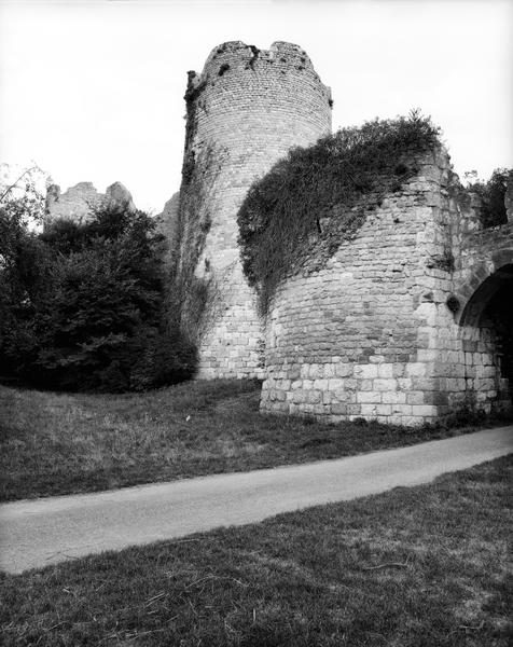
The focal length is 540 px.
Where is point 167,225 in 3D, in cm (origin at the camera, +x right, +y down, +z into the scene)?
(-470, -516, 2831)

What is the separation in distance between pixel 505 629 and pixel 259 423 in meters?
8.87

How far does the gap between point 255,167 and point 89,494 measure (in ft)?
51.8

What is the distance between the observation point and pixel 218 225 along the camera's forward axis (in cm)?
2042

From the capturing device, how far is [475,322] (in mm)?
11812

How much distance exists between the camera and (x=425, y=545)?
4582 millimetres

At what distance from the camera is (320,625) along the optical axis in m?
3.21

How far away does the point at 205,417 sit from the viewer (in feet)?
43.1

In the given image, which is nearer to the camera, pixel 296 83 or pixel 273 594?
pixel 273 594

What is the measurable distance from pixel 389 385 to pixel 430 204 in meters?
4.00

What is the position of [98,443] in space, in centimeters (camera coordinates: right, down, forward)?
(-294, 224, 998)

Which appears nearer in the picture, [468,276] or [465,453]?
[465,453]

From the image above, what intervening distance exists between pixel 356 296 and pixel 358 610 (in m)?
8.74

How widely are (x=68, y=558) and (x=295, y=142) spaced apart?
742 inches

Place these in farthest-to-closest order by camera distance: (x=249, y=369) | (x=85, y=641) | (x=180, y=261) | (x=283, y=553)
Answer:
1. (x=180, y=261)
2. (x=249, y=369)
3. (x=283, y=553)
4. (x=85, y=641)

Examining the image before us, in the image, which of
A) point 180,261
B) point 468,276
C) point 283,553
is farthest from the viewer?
point 180,261

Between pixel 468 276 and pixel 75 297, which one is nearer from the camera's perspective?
pixel 468 276

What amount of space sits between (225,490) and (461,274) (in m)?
7.34

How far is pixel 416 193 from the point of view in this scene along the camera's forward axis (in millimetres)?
11555

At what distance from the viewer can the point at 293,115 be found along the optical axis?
20969 mm

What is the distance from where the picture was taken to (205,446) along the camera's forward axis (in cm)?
998

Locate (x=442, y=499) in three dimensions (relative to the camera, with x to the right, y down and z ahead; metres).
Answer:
(2.04, 1.93, 5.88)

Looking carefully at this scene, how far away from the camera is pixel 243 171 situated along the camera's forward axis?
2042 cm
